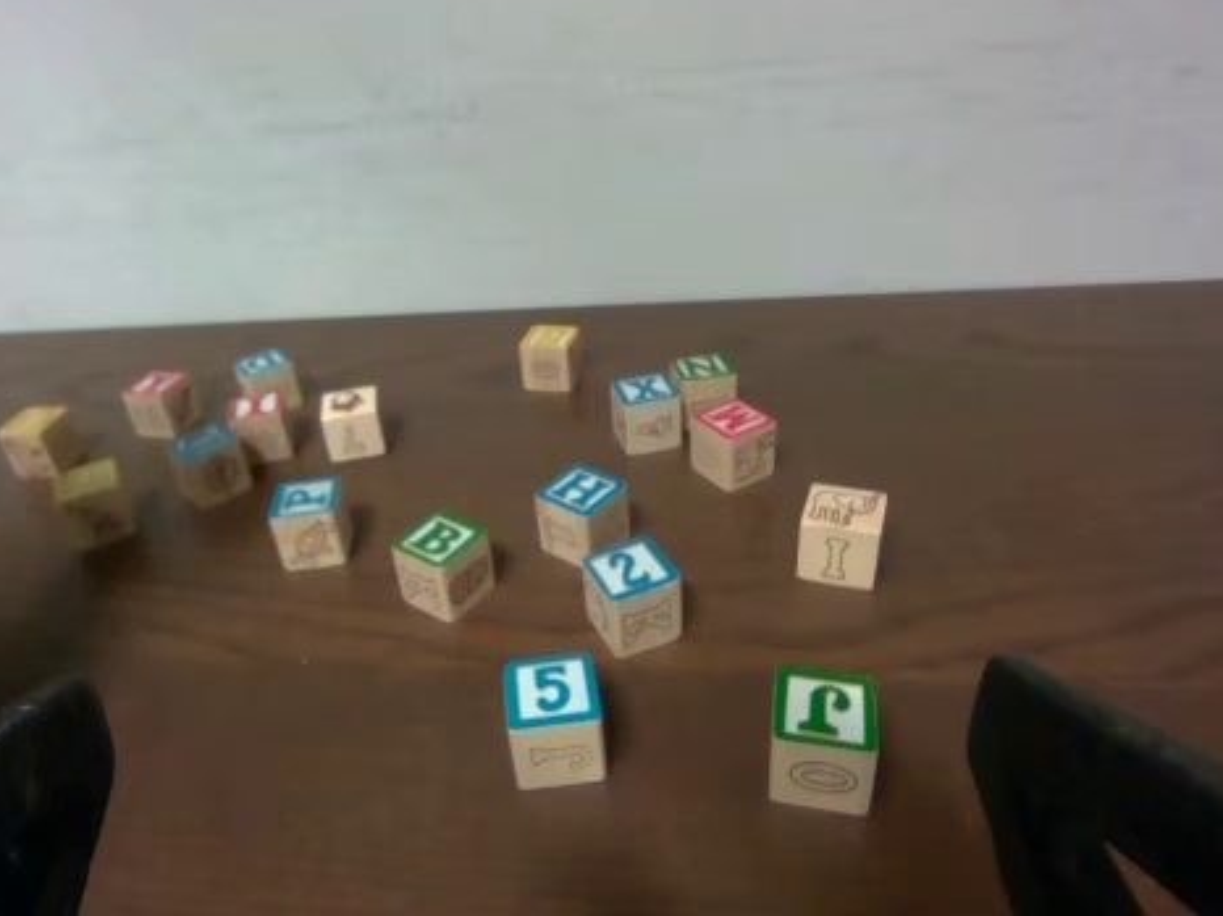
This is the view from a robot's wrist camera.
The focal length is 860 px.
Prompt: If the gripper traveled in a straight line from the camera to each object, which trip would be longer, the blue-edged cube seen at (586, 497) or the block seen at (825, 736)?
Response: the blue-edged cube

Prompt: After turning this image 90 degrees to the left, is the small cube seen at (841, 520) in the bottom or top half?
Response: top

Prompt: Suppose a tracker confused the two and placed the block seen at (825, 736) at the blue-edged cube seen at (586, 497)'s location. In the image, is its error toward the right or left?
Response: left

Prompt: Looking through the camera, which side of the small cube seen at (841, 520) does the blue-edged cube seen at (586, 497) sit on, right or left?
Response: left

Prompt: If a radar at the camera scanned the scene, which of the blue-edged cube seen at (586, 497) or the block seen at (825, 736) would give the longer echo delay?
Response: the blue-edged cube

